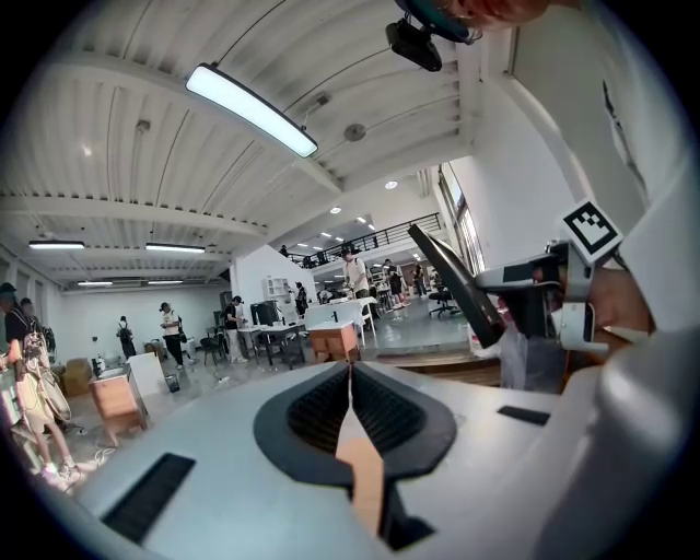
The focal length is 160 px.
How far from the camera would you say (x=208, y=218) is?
2.222 metres

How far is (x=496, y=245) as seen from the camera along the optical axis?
6.541 ft

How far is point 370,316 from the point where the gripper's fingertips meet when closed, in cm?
301.1

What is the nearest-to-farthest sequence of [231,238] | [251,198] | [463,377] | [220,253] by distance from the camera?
[463,377]
[251,198]
[231,238]
[220,253]

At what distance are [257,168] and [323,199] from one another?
114.2 centimetres

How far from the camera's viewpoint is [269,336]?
382.4cm

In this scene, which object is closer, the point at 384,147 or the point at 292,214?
the point at 384,147

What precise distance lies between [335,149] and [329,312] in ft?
8.100

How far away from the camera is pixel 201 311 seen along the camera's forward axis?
4.681 metres

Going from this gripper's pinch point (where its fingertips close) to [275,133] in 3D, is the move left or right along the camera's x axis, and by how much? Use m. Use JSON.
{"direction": "left", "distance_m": 0.637}

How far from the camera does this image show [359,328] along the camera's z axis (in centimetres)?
292.0

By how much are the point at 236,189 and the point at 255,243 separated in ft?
6.048

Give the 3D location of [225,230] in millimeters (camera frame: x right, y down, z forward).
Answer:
(-2288, -915, 2567)

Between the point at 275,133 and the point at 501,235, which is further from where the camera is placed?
the point at 501,235

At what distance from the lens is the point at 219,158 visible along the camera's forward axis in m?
1.323

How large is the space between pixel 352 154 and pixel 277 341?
3772mm

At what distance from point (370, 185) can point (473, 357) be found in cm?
270.8

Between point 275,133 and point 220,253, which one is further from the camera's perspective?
point 220,253

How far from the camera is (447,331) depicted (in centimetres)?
234.8

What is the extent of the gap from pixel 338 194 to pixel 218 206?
1.978m

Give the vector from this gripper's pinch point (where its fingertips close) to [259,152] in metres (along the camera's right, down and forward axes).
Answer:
(-1.046, -1.521, 1.377)

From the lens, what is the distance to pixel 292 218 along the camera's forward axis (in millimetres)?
2971

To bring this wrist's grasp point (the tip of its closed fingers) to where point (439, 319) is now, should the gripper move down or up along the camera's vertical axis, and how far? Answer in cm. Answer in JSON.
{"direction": "down", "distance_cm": 77.4}

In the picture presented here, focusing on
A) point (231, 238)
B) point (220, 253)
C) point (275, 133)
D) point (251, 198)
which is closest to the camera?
point (275, 133)

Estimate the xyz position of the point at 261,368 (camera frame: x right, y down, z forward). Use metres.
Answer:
(-1.868, 1.881, 3.028)

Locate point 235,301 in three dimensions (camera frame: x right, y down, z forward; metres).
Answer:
(-2.944, 0.559, 3.755)

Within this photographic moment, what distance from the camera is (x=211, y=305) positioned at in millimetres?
4963
